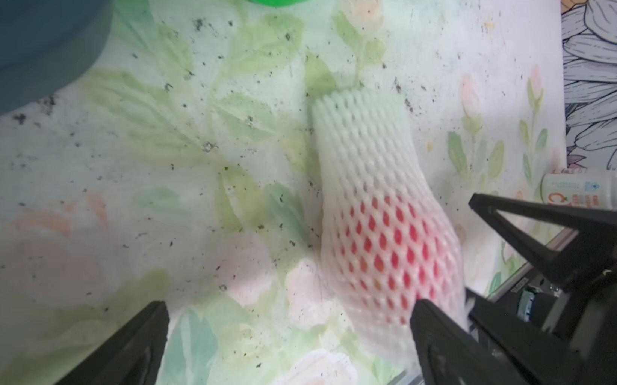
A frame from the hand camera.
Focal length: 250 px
Query: Tell me if the red apple located at (389, 236) is beyond 20 cm from the camera.
Result: No.
Query: is pixel (173, 148) nearer to camera compared to pixel (349, 15)
Result: Yes.
Query: Which one is closer to the lens, pixel (186, 146) or pixel (339, 45), in this image?
Result: Looking at pixel (186, 146) and pixel (339, 45), what sits nearer the lens is pixel (186, 146).
